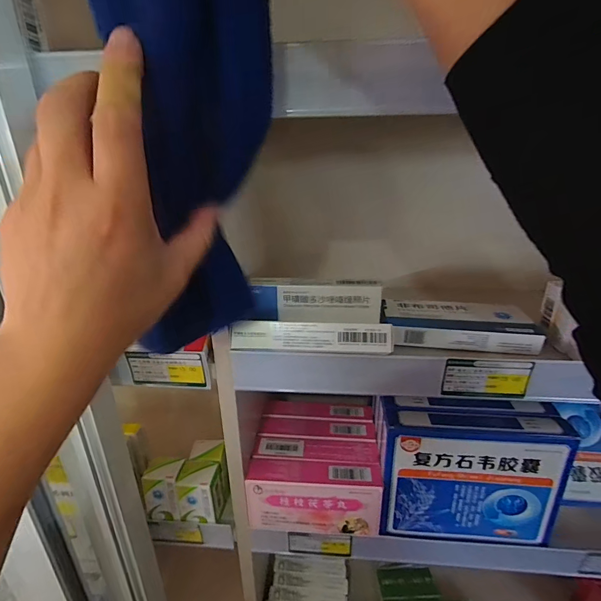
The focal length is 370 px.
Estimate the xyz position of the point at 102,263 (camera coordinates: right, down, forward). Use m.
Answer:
(-0.094, -0.018, 0.174)

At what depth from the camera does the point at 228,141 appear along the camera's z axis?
0.213 meters

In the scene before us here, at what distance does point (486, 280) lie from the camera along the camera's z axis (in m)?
0.432

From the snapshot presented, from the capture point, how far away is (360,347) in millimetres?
284

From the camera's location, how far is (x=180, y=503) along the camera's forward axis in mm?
403

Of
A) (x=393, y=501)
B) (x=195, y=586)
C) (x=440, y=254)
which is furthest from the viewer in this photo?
(x=195, y=586)

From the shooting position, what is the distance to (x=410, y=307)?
0.380 meters

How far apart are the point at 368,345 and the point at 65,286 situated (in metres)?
0.201

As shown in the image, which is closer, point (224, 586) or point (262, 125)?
point (262, 125)

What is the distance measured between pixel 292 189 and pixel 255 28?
0.885ft

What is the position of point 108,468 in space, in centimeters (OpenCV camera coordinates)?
(-17.3, 15.1, 33.1)

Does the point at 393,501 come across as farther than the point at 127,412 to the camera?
No

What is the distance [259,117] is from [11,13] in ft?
0.549

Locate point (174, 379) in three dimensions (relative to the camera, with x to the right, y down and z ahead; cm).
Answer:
(-11.5, 7.3, 33.6)

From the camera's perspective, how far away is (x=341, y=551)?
409 millimetres

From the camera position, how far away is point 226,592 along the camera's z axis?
50.8 cm

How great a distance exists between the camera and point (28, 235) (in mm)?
173

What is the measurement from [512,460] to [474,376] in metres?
0.117

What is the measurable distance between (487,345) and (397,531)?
229mm

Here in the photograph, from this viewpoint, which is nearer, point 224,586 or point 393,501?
point 393,501

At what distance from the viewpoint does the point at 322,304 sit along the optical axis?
34.1 cm

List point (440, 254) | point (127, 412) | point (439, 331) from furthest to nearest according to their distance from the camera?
point (127, 412) > point (440, 254) > point (439, 331)

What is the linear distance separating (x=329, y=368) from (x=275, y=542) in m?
0.230
